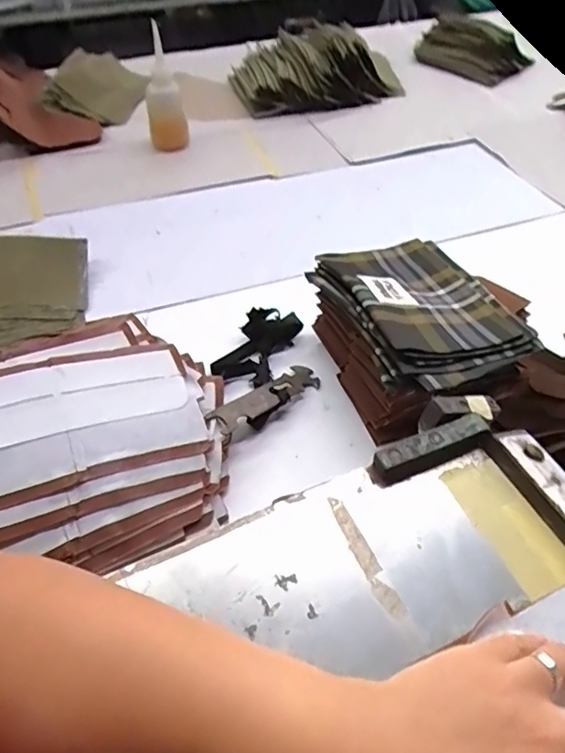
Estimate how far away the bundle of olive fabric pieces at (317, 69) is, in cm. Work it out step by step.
Opposite edges: (228, 81), (389, 62)
Real span across the line of sight ~ 31.5 cm
Apparent span = sqrt((389 - 228)**2 + (81 - 62)**2) = 162 px
Focal length ~ 530 px
Distance from the camera = focal length * real span / apparent span = 530 * 31.5 / 162 = 103.1 cm
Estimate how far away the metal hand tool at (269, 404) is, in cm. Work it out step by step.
Opposite edges: (219, 431), (316, 376)
Real span across the line of sight ~ 11.1 cm
Apparent span = sqrt((316 - 219)**2 + (431 - 376)**2) = 112 px
Distance from the camera = focal length * real span / apparent span = 530 * 11.1 / 112 = 52.5 cm
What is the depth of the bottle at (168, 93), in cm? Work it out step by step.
Opposite edges: (153, 18), (171, 152)
Real span across the line of sight ~ 21.2 cm
Apparent span = sqrt((171 - 153)**2 + (152 - 18)**2) = 135 px
Distance from the camera = focal length * real span / apparent span = 530 * 21.2 / 135 = 83.2 cm
